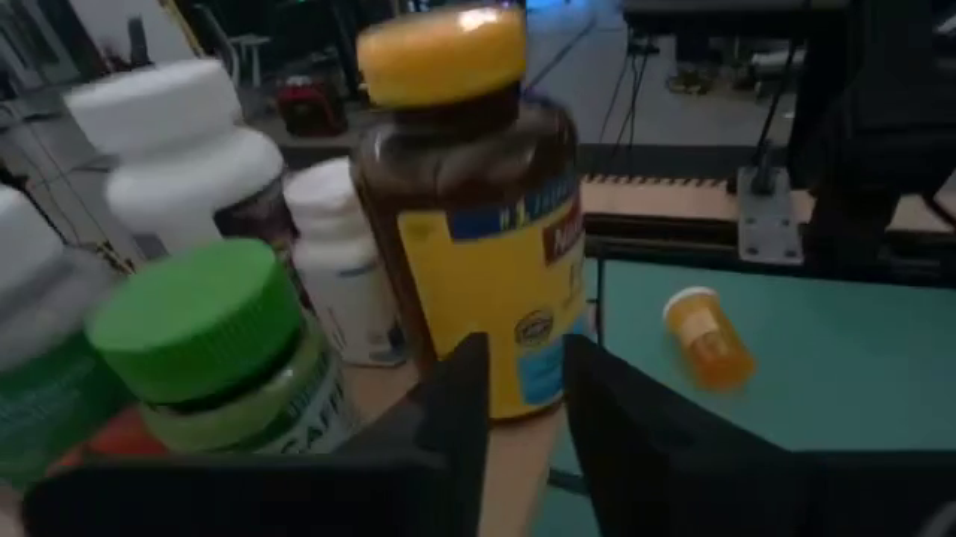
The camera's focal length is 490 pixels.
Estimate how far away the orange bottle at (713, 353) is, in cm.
35.8
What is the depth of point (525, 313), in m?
0.15
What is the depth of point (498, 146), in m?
0.13
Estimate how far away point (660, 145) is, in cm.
264.2
